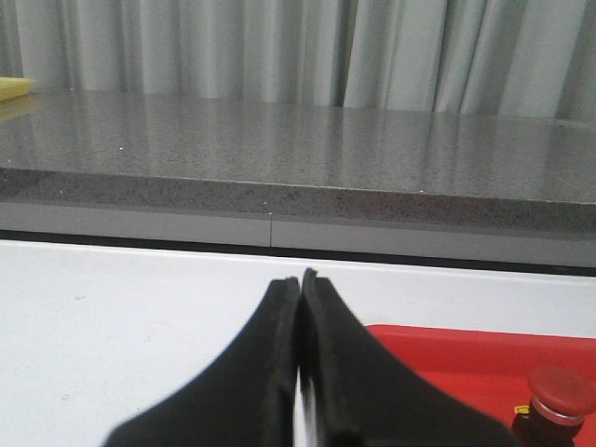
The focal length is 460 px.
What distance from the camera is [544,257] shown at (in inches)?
22.23

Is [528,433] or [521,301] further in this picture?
[521,301]

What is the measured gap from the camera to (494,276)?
557 millimetres

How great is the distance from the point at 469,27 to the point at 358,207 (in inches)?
28.74

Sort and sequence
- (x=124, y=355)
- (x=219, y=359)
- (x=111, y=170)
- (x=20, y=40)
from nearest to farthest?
1. (x=219, y=359)
2. (x=124, y=355)
3. (x=111, y=170)
4. (x=20, y=40)

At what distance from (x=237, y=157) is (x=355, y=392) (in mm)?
588

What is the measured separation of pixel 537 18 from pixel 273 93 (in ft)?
2.120

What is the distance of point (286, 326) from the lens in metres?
0.095

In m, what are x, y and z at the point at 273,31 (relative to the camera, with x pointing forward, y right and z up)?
(1.072, -0.059, 0.401)

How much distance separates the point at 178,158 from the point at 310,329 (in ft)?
1.815

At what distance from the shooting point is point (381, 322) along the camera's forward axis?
458 millimetres

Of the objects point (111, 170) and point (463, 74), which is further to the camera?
point (463, 74)

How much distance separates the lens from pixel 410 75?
43.50 inches

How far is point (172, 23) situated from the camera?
1115mm

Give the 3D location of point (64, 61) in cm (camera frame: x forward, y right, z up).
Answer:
(117.1, -59.5, 35.8)

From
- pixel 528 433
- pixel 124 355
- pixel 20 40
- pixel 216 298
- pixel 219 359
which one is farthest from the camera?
pixel 20 40

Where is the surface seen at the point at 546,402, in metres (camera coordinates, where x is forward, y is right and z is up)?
(0.267, 0.144, -0.116)

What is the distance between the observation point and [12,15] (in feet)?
3.661

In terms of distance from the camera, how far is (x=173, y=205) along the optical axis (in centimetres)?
55.7

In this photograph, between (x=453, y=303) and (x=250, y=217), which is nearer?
(x=453, y=303)

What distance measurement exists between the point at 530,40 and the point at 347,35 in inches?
17.14

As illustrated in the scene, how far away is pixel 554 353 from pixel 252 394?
0.399 m

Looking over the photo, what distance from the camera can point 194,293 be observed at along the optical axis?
49.0 centimetres
